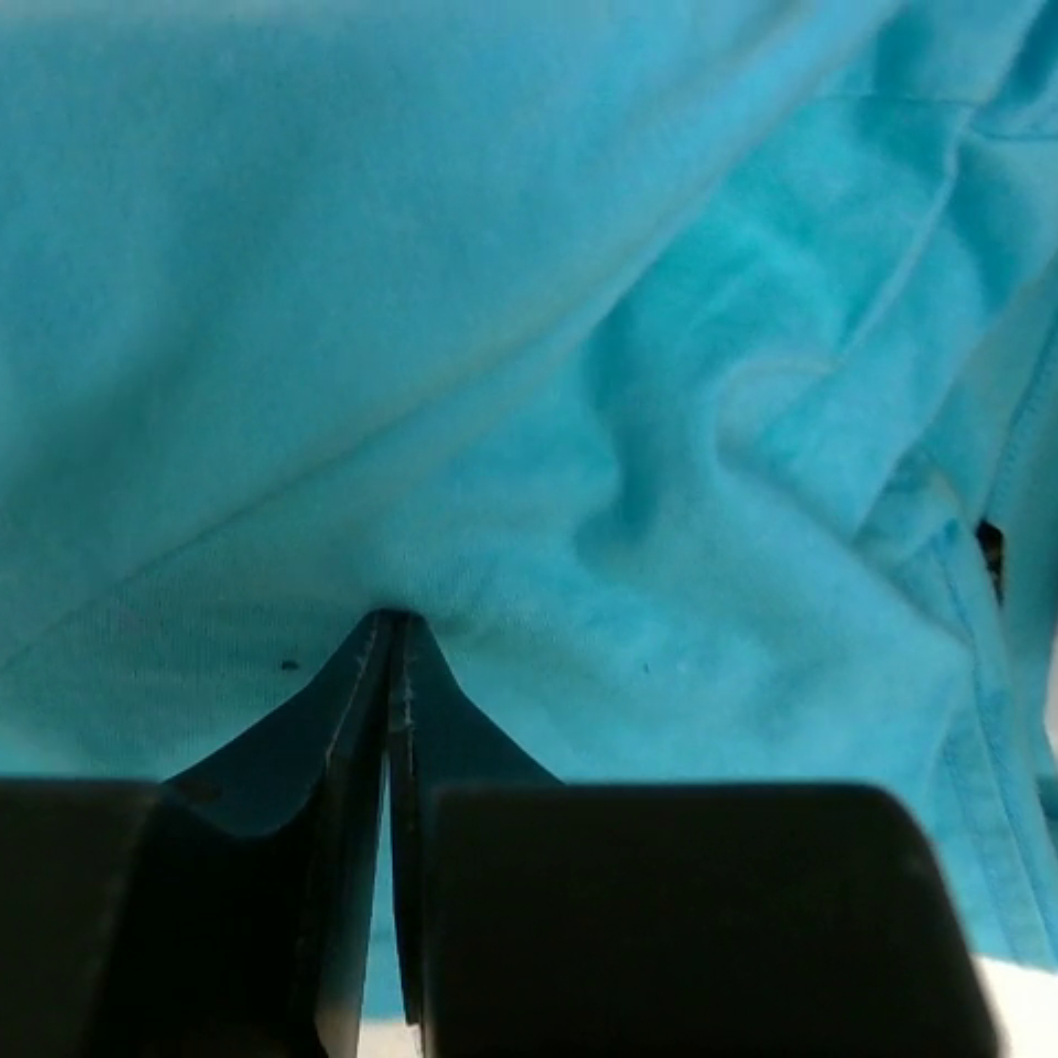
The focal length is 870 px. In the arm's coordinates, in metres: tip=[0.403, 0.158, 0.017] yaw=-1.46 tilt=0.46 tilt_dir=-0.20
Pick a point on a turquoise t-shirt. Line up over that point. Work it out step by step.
Turquoise t-shirt: at (384, 287)
Where the gripper would land: (391, 638)
Error right in the picture ≈ 0.000 m
Error up in the picture ≈ 0.059 m
Picture right, in the arm's axes = (cos(yaw), sin(yaw)) = (cos(-1.46), sin(-1.46)) = (0.111, -0.994)
Picture up, in the arm's axes = (-sin(yaw), cos(yaw)) = (0.994, 0.111)
Move = error right × picture right + error up × picture up = 0.000 × (0.111, -0.994) + 0.059 × (0.994, 0.111) = (0.059, 0.007) m
New position = tip + move = (0.403, 0.158) + (0.059, 0.007) = (0.462, 0.165) m
Distance to move = √(0.059² + 0.007²) = 0.059 m
Lined up before the move (within 0.02 m)? 0.059 ≥ 0.02, so no
